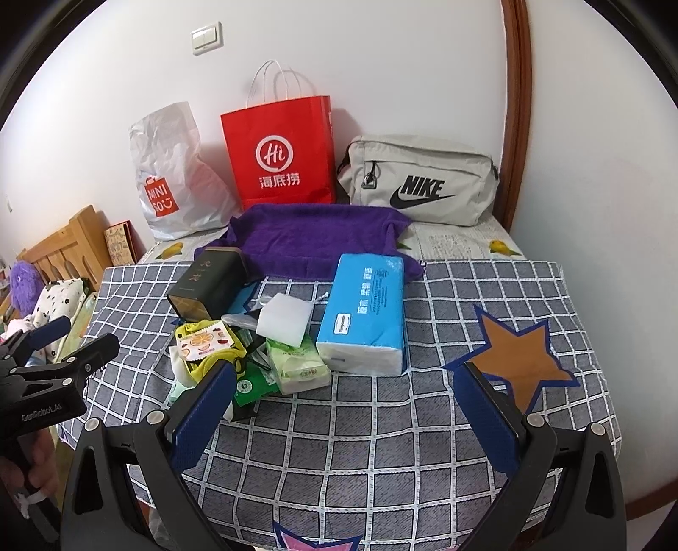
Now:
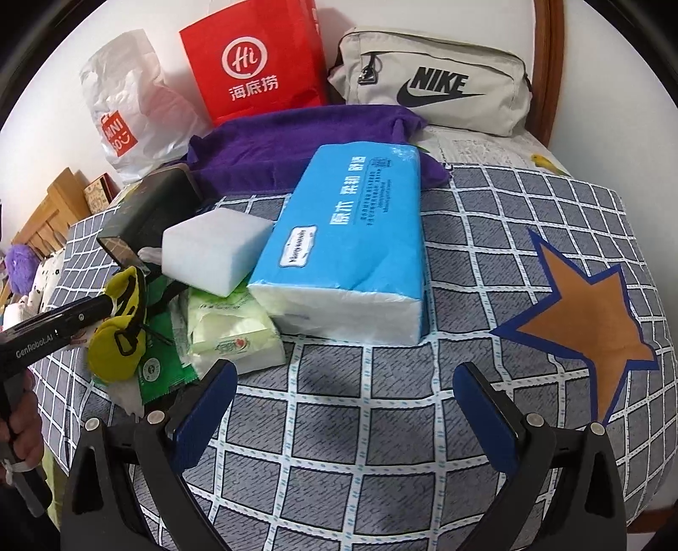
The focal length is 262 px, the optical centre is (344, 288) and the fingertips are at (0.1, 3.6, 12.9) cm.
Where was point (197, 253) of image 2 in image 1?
[282, 323]
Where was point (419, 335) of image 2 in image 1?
[401, 370]
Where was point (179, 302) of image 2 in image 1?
[265, 348]
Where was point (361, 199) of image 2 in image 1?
[372, 299]
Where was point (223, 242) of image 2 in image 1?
[295, 317]
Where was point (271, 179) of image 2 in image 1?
[305, 270]
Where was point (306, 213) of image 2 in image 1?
[343, 305]
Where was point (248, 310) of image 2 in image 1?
[311, 356]
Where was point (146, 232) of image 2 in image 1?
[214, 298]
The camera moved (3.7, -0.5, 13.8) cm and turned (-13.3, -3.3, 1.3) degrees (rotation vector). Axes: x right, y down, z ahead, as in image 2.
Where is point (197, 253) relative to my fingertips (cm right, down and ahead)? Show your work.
In image 1: (282, 323)
Lens distortion: too large to triangulate
Estimated depth ≈ 12.8 cm
Right of the camera ≈ -8.2 cm
Down from the camera ≈ -2.0 cm
Offset = (right, down, depth) - fingertips = (-8.2, -2.0, 12.8) - (0.1, 3.6, 12.9) = (-8.3, -5.6, -0.1) cm
Between the fingers? no
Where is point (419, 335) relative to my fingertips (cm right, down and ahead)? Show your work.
In image 1: (401, 370)
Lens distortion: too large to triangulate
Estimated depth ≈ 14.2 cm
Right of the camera ≈ 4.2 cm
Down from the camera ≈ 2.7 cm
Offset = (right, down, depth) - fingertips = (4.2, 2.7, 14.2) - (0.1, 3.6, 12.9) = (4.1, -0.9, 1.3) cm
Between the fingers? maybe
